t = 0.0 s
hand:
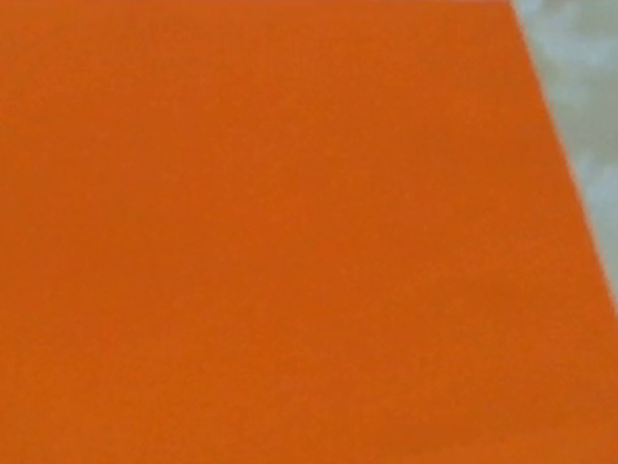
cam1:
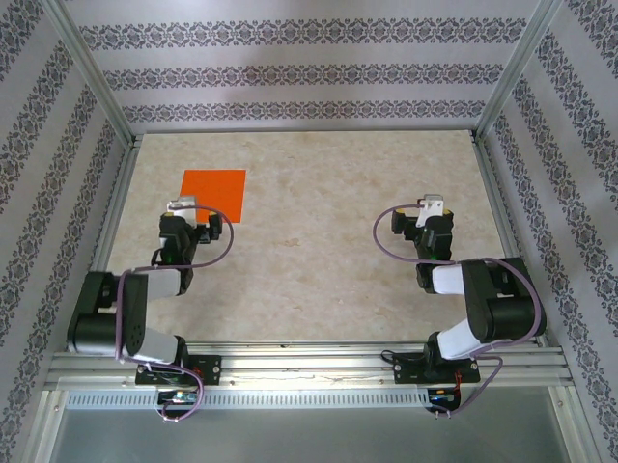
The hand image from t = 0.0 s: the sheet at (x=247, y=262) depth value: 22.7 cm
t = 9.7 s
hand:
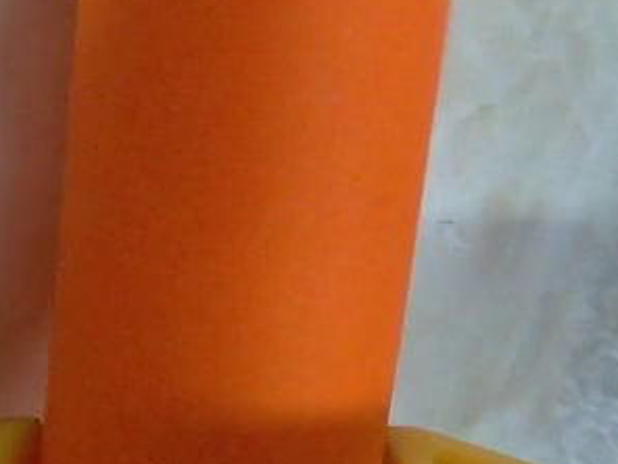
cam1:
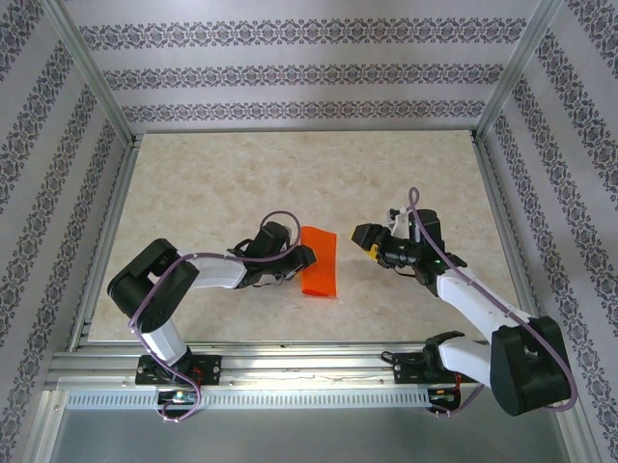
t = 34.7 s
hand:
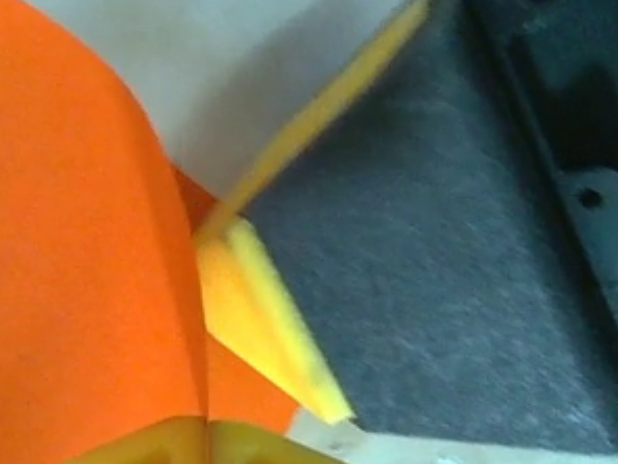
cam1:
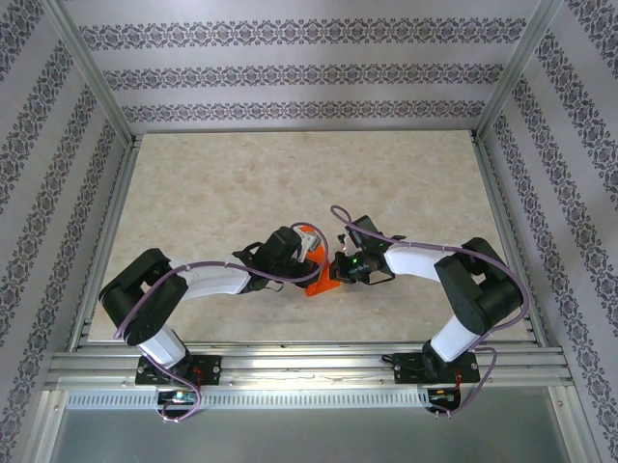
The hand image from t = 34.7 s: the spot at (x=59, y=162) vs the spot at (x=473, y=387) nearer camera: the spot at (x=473, y=387)
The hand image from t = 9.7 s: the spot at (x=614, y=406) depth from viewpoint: 37.0 cm
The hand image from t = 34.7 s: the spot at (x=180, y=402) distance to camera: 13.9 cm
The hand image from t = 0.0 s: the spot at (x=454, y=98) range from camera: 27.4 cm
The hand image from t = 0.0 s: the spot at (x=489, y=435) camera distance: 20.2 cm
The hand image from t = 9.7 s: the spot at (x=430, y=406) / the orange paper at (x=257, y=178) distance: 14.8 cm
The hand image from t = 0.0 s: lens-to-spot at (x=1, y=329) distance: 20.7 cm
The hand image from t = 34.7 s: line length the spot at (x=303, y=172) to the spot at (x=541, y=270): 3.0 cm
